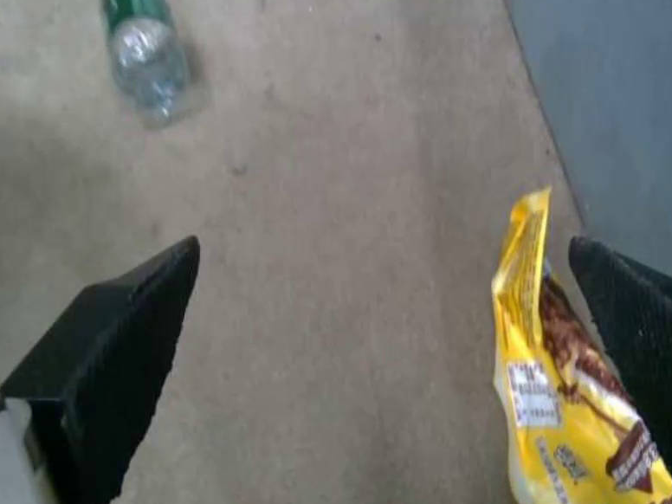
point x=140, y=235 depth (from camera) - 32.5cm.
point x=321, y=382 observed depth - 27.9cm.
viewer distance to point x=326, y=385 - 27.8cm.
